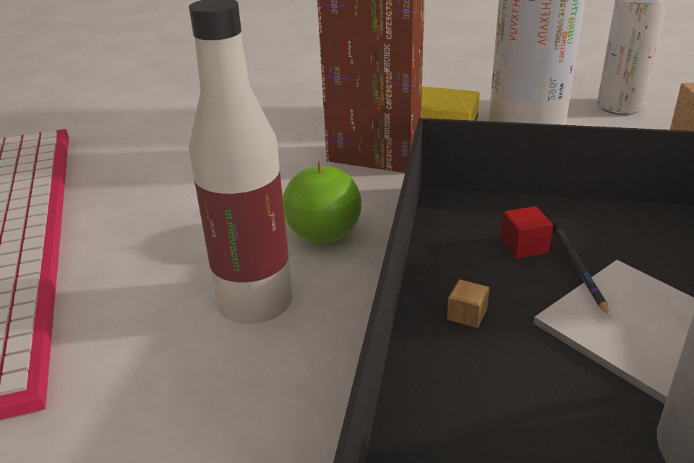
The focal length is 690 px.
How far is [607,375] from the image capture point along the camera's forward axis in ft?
1.53

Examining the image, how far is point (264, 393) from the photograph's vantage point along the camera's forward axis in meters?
0.47

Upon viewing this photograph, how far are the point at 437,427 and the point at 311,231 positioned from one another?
8.32 inches

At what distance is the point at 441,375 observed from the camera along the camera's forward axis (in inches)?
18.54

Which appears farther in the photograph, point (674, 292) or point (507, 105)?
point (507, 105)

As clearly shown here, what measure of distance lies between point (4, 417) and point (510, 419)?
32.7 cm

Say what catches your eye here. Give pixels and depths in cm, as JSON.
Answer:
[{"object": "block", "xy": [526, 232], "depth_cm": 56.4}, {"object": "pencil", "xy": [581, 269], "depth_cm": 54.5}]

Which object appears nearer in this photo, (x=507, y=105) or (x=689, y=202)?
(x=689, y=202)

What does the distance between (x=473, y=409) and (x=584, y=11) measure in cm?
90.0

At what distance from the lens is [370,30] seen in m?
0.64

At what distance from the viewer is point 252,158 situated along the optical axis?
454 millimetres

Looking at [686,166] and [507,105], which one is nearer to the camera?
[686,166]

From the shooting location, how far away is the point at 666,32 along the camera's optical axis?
1044mm

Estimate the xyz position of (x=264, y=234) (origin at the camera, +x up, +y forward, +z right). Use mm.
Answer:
(-2, 488, -58)

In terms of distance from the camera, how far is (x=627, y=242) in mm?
592

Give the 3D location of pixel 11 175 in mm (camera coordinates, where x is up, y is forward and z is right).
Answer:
(57, 703, -341)

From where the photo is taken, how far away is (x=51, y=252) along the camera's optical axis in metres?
0.59

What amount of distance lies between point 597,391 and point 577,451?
0.177ft
